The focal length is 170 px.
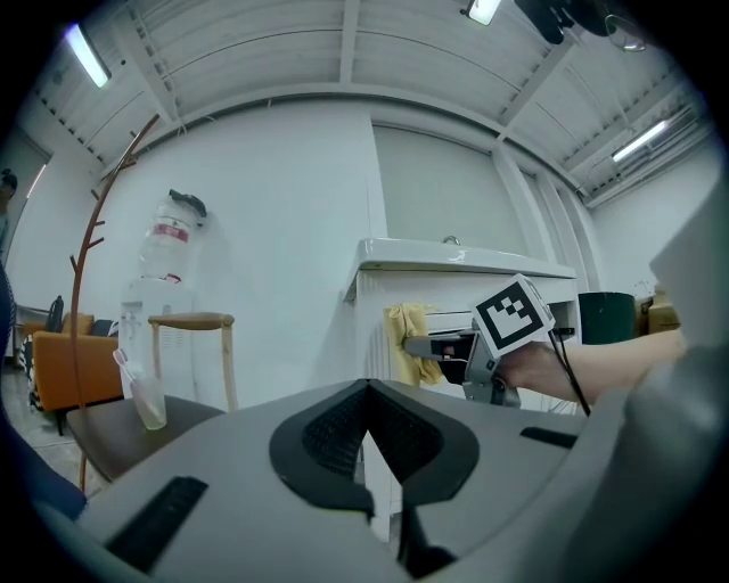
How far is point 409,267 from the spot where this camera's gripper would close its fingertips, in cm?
25.7

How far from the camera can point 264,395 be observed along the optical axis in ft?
2.202

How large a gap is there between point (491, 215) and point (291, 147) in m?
1.769

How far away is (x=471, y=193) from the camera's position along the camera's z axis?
1.321m

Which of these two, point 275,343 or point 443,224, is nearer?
point 275,343

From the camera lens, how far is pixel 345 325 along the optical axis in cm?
78.3

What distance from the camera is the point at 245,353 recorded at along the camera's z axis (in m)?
0.697

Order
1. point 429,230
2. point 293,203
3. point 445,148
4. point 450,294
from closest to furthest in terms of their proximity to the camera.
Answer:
point 450,294 → point 293,203 → point 429,230 → point 445,148

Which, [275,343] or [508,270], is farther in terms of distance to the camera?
[275,343]

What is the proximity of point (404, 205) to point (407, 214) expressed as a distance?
0.083 meters

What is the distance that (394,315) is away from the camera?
0.257m

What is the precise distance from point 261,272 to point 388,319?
0.764m

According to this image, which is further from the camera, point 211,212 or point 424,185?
point 424,185

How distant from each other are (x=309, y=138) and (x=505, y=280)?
1507 millimetres

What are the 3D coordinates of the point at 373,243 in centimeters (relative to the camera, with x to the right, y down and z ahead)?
(1.7, -8.9, 30.1)

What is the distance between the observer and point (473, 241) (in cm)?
118.3

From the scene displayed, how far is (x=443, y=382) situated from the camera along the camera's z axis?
317 millimetres

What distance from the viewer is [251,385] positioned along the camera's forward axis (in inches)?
26.45

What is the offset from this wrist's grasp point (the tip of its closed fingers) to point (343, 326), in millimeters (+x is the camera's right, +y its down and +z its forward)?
(-100, 102, 671)

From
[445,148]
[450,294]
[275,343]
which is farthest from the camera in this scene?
[445,148]

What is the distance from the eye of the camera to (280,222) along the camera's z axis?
84.2cm

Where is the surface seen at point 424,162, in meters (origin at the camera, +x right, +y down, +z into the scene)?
(0.558, -1.198, 1.309)

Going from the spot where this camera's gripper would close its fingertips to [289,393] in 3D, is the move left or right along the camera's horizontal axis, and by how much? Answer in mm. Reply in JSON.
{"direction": "left", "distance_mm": 345}

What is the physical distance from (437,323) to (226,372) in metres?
0.523

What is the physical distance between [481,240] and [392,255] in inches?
51.93

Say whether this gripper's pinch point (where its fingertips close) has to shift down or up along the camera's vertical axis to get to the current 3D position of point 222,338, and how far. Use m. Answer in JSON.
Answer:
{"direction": "down", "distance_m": 0.064}

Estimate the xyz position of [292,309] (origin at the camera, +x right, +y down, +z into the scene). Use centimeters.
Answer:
(-33.1, 7.7, 76.6)
